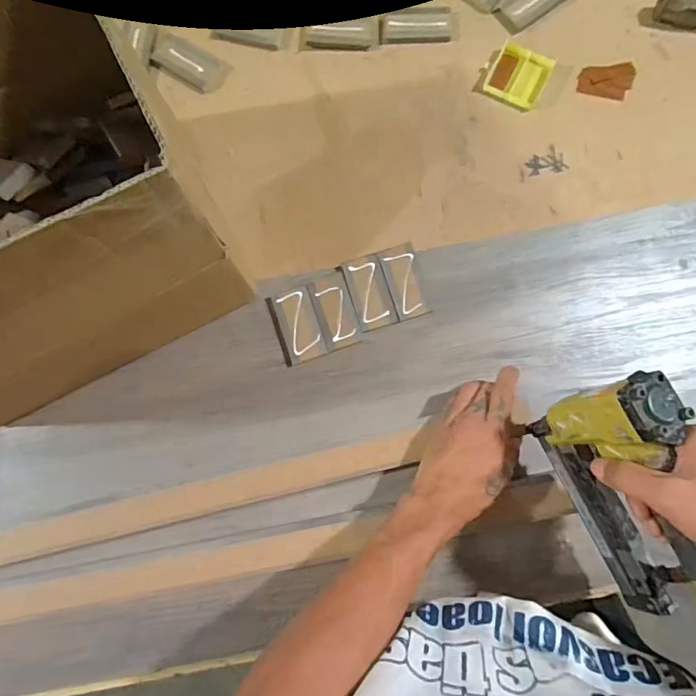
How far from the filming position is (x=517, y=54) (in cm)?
57.2

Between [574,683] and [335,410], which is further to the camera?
[335,410]

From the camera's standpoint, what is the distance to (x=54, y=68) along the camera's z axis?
0.469m

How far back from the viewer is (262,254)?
1.741 ft

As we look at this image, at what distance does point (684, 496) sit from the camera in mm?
307

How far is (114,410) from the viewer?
505mm

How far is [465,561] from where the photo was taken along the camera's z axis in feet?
1.517

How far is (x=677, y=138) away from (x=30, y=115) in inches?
27.26

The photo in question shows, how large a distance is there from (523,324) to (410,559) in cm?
27.2

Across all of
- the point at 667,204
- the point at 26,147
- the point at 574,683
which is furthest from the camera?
the point at 667,204

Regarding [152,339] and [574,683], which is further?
[152,339]

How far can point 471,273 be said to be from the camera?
1.718 feet

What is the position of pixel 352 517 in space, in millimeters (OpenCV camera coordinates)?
(5, 165, 469)

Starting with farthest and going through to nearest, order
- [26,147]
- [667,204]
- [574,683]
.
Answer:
[667,204]
[26,147]
[574,683]

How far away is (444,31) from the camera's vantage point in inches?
22.97

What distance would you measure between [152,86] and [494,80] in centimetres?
38.6

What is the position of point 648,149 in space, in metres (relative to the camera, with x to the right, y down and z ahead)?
(0.347, -0.230, 0.558)

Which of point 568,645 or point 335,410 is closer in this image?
point 568,645

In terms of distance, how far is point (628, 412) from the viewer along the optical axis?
12.89 inches

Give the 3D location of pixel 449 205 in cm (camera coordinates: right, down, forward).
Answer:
(11.4, -15.9, 54.1)

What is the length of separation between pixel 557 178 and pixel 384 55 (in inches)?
10.06

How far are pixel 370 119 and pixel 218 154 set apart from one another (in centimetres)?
18.4

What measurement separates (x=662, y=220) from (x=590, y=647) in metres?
0.439
